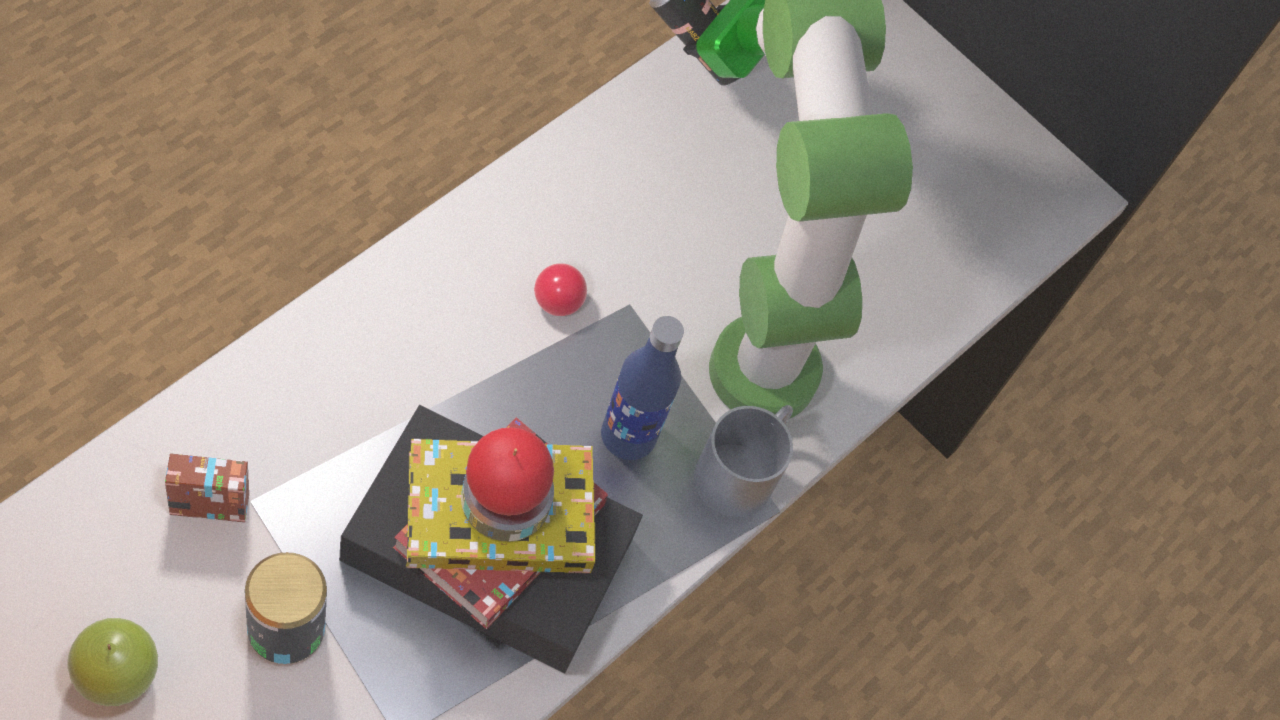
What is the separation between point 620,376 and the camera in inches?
71.84

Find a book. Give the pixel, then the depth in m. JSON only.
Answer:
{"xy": [472, 550], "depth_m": 1.724}

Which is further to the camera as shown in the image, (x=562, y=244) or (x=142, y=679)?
(x=562, y=244)

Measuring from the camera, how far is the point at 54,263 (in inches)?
107.39

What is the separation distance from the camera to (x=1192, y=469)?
2889 millimetres

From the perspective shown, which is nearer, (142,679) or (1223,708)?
(142,679)

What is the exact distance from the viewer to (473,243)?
2023mm

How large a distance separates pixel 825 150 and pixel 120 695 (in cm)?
80.6

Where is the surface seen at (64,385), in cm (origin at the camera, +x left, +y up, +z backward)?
(82.2, -3.6, -264.1)

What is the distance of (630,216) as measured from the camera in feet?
6.801

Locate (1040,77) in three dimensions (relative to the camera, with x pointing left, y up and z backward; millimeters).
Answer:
(-473, 334, -2185)

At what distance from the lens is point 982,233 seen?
7.028ft

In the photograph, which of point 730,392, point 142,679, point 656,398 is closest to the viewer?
point 142,679

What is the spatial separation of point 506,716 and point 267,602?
26.5 cm

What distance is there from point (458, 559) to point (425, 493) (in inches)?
2.81

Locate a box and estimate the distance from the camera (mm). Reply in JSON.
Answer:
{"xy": [207, 487], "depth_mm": 1758}

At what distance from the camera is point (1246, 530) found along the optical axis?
2.854m

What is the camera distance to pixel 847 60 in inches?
69.70

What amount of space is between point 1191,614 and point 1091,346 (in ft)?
1.503
